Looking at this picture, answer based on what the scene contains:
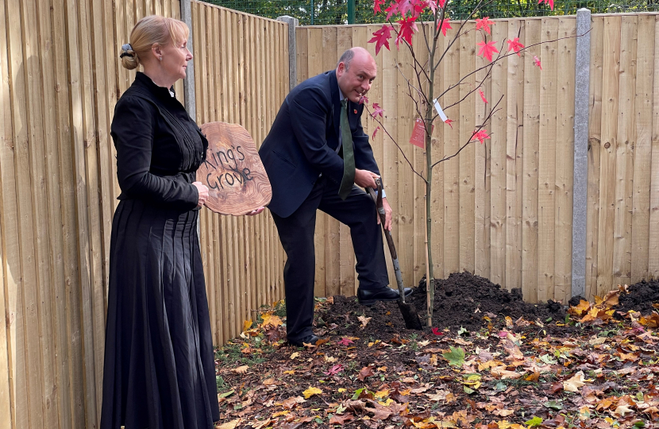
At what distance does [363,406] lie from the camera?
3.58 m

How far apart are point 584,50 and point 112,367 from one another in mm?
4593

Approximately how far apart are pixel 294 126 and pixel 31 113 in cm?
204

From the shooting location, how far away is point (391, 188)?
20.0 feet

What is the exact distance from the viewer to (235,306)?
5223mm

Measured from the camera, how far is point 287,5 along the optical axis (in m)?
7.46

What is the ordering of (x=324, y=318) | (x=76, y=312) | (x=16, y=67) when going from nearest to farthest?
(x=16, y=67)
(x=76, y=312)
(x=324, y=318)

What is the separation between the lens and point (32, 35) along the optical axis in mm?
2799

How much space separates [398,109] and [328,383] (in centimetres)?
286

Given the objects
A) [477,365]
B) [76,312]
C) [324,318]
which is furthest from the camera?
[324,318]

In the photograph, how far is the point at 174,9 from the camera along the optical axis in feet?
13.9

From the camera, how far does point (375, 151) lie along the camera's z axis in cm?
609

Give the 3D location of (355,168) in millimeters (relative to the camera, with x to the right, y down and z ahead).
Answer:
(175, -310, 4602)

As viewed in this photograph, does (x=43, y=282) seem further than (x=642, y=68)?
No

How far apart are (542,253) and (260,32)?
10.1 feet

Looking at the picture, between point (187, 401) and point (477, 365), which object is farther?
point (477, 365)

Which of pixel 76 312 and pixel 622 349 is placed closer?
pixel 76 312

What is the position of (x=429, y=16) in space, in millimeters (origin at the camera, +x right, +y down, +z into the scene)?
(996, -1964, 6711)

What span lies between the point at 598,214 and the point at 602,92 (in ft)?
3.38

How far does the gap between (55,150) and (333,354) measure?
2.37 metres

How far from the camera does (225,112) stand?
4961 millimetres

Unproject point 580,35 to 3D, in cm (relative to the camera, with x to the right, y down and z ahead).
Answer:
(208, -148, 560)

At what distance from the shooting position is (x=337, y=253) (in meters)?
6.33
